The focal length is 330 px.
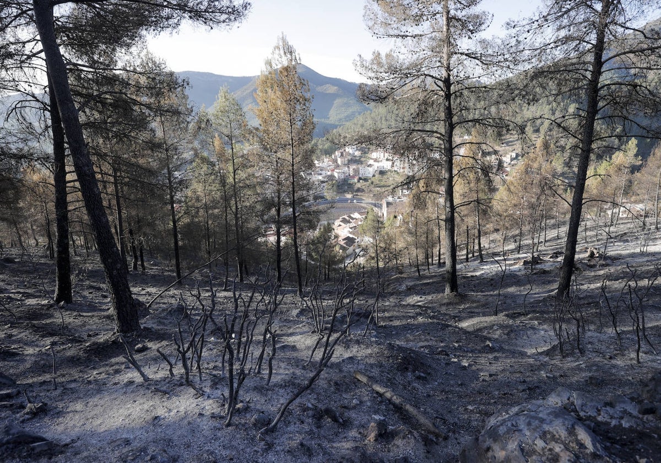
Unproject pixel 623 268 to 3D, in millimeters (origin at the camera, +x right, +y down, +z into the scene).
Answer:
(10127, 1267, 11352)

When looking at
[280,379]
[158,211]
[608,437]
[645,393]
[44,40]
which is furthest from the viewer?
[158,211]

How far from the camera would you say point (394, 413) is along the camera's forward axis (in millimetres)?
3461

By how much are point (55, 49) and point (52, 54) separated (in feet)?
0.41

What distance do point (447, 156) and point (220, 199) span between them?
43.8 ft

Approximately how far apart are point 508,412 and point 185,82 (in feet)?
28.0

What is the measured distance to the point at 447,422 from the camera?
3414 millimetres

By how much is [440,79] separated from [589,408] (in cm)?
806

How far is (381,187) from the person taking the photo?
997cm

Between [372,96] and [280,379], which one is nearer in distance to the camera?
[280,379]

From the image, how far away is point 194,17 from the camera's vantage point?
6.09 metres

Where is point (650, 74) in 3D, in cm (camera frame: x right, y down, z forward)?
(690, -339, 708)

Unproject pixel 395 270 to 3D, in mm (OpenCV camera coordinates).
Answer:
(5280, 3141, 26547)

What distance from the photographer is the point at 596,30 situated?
21.5 feet

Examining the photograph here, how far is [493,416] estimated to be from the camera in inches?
97.8

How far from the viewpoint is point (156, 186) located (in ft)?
24.9

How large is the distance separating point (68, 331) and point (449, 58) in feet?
33.2

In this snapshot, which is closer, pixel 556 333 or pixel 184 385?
pixel 184 385

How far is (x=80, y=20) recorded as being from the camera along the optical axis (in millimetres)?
6520

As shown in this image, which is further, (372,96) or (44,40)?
(372,96)

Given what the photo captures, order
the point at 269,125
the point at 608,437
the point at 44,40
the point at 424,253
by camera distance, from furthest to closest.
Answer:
1. the point at 424,253
2. the point at 269,125
3. the point at 44,40
4. the point at 608,437

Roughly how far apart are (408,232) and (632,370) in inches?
770

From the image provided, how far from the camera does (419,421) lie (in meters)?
3.26
